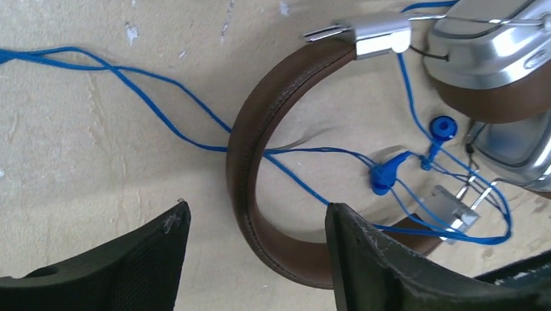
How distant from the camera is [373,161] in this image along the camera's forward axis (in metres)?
0.219

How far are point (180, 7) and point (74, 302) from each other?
128 mm

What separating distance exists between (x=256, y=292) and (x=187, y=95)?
138 millimetres

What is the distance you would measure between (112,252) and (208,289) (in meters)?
0.139

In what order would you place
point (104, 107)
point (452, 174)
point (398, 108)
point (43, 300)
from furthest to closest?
point (452, 174) → point (398, 108) → point (104, 107) → point (43, 300)

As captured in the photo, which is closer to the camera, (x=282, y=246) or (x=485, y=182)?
(x=282, y=246)

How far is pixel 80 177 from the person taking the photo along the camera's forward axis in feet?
0.548

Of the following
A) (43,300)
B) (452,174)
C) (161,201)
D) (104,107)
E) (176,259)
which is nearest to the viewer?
(43,300)

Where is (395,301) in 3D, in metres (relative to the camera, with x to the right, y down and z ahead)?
(0.025, 0.031, 0.072)

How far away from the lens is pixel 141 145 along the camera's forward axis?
17.0cm

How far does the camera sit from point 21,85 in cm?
14.6

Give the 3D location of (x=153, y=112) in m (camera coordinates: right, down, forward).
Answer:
(-0.058, -0.021, 0.166)

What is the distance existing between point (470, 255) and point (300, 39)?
23.9cm

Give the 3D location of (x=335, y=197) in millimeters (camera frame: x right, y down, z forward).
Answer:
(38, 27, 220)

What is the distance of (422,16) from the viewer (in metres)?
0.191

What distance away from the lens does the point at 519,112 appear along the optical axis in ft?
0.512

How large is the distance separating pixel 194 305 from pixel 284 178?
99mm

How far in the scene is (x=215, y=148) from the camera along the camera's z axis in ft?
0.599

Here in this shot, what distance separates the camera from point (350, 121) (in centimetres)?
20.2

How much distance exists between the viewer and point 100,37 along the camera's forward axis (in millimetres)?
148

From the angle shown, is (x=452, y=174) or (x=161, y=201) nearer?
(x=161, y=201)

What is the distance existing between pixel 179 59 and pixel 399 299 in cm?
13.6
